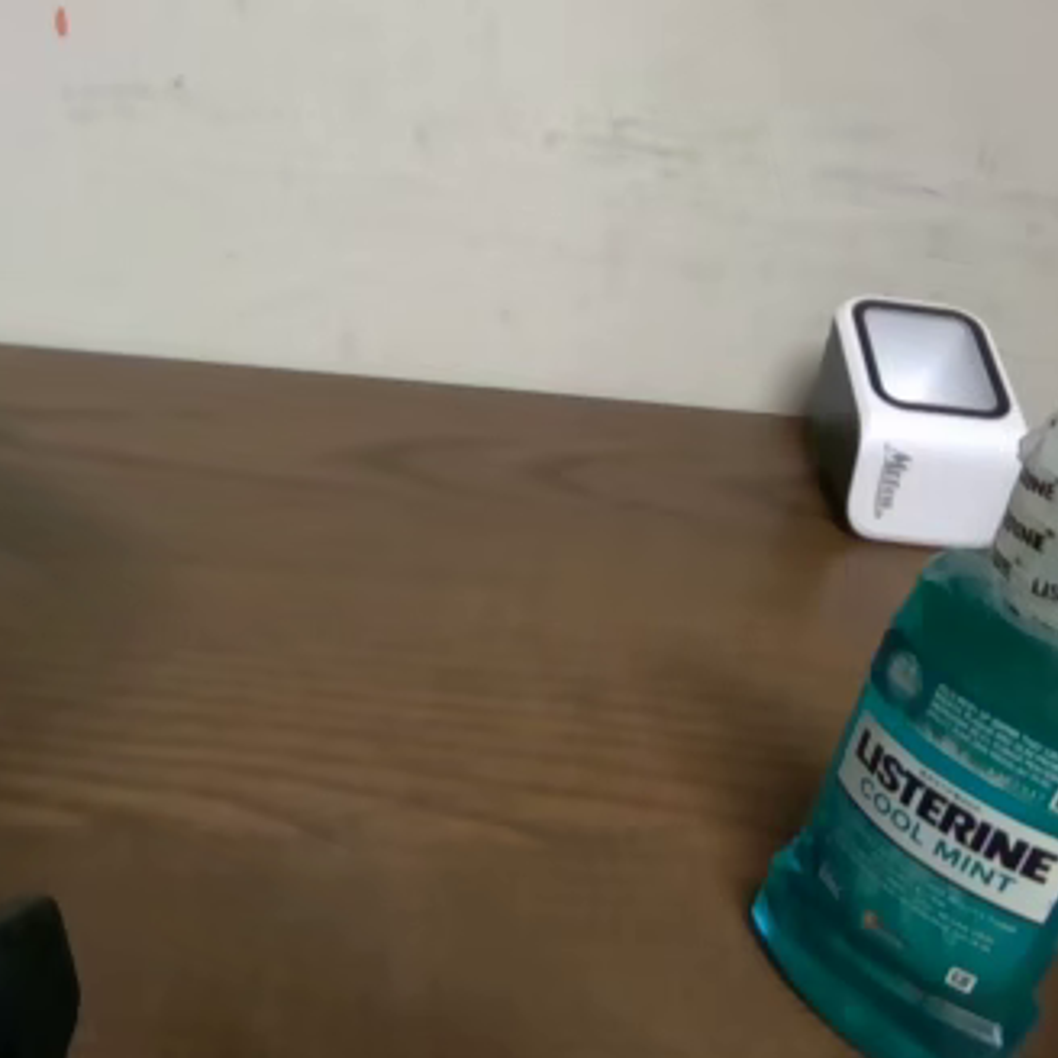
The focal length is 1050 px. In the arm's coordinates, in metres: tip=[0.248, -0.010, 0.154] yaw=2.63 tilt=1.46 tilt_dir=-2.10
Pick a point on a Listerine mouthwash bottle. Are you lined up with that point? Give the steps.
Listerine mouthwash bottle: pixel (1008, 753)
Spot straight below the gripper: below the image
Offset right in the image ≈ 0.105 m
Offset up in the image ≈ 0.108 m
Image right, in the arm's axes = (cos(yaw), sin(yaw)) = (cos(2.63), sin(2.63)) = (-0.872, 0.490)
Image up, in the arm's axes = (-sin(yaw), cos(yaw)) = (-0.490, -0.872)
Move = offset right × image right + offset up × image up = 0.105 × (-0.872, 0.490) + 0.108 × (-0.490, -0.872) = (-0.144, -0.043) m
Goal = tip + move = (0.248, -0.010) + (-0.144, -0.043) = (0.104, -0.053) m
Length of the move = √((-0.144)² + (-0.043)²) = 0.150 m
Lined up (within 0.02 m)? 0.150 ≥ 0.02, so no
